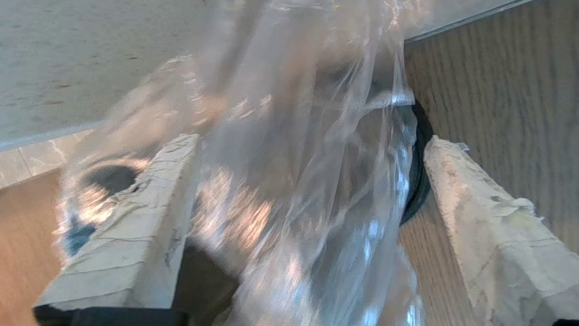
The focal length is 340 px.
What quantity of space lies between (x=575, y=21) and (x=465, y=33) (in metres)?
0.089

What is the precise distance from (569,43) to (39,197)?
3.469ft

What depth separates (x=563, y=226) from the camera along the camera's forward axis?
1.169 feet

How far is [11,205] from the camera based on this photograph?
0.930 meters

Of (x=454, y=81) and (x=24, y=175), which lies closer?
(x=454, y=81)

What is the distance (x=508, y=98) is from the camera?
35.3 cm

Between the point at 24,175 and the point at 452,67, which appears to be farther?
the point at 24,175

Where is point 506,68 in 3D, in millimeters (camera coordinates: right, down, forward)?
(221, -96, 348)

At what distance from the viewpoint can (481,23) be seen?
0.349 m

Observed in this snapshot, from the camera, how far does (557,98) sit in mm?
334

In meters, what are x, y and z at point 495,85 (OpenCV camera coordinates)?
(0.214, -0.081, 0.356)

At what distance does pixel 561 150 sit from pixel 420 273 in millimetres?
211

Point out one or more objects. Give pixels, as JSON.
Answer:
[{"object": "bag", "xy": [295, 160]}]

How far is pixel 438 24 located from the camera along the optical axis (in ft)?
1.200

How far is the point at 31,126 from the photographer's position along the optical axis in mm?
282

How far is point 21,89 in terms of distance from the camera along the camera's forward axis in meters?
0.282

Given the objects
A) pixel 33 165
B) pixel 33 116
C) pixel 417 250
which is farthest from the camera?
pixel 33 165

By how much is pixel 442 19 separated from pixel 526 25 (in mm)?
77
